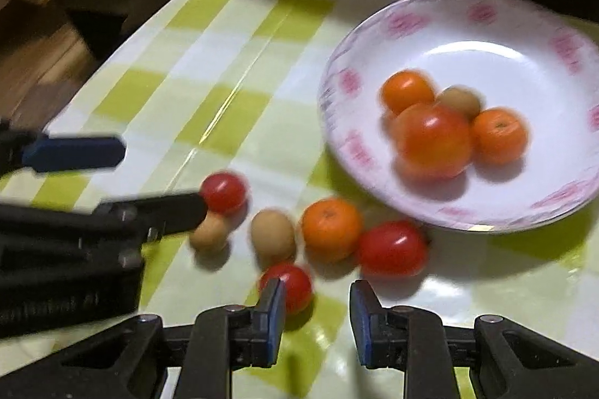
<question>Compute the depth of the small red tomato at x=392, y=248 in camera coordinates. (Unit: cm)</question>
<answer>~19.5 cm.</answer>
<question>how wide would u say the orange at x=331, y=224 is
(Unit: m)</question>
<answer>~0.032 m.</answer>
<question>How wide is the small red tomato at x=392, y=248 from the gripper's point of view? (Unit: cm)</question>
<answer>~3.5 cm.</answer>
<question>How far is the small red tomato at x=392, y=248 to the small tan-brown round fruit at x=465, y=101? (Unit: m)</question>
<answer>~0.097 m.</answer>
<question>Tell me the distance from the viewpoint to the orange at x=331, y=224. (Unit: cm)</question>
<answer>~20.8 cm.</answer>
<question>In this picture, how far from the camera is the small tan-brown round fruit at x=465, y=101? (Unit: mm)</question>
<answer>~219 mm.</answer>
